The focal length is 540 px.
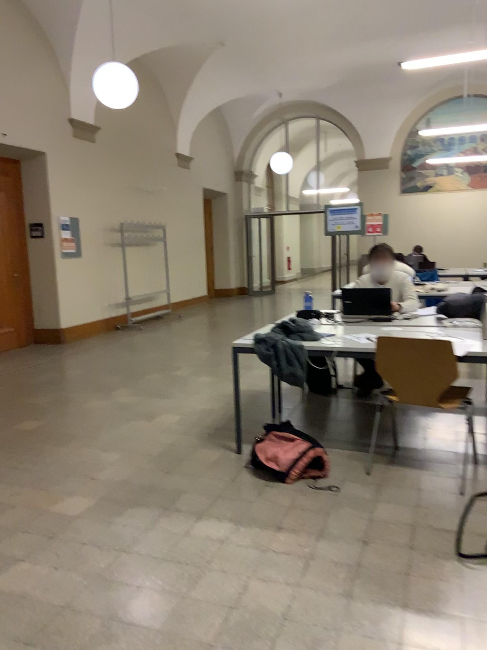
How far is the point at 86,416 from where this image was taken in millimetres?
4230

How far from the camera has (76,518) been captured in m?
2.65

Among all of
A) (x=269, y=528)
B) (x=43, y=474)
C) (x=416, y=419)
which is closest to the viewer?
(x=269, y=528)

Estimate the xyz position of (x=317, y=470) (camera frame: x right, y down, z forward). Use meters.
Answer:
(0.42, 0.86, 3.04)

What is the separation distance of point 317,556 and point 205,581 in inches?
19.4

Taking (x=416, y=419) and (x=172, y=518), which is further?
(x=416, y=419)

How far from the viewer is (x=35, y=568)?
7.34 ft

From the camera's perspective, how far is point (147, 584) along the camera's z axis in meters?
2.12

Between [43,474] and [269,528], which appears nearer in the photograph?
[269,528]

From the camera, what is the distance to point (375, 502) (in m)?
2.75

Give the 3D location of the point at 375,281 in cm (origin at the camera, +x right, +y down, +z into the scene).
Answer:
(110, -30, 446)

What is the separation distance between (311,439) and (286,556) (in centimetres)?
109

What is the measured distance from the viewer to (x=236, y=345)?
3.36 metres

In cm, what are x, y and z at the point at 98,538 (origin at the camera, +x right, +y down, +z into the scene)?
(-66, 101, 246)

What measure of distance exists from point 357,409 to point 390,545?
193cm

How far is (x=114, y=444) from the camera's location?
11.9 feet

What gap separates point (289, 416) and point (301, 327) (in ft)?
3.20

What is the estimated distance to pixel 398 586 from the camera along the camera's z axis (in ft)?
6.80

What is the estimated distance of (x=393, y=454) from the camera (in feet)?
11.0

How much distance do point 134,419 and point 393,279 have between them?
2341mm

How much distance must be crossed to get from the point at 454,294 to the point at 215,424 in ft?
6.62

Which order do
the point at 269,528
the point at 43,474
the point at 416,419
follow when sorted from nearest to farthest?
the point at 269,528, the point at 43,474, the point at 416,419
